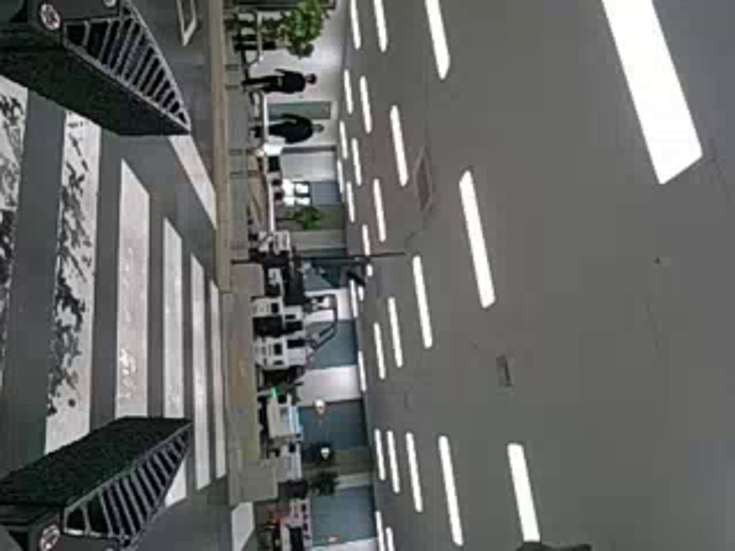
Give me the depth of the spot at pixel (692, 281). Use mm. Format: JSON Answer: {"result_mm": 2036}
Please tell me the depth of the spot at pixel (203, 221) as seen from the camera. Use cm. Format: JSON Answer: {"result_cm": 577.9}
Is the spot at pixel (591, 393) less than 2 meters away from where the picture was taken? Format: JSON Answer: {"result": false}
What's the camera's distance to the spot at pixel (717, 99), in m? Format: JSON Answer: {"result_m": 1.829}
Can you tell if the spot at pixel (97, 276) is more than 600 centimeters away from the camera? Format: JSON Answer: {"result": false}
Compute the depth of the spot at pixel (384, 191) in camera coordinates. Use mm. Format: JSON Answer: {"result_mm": 8659}
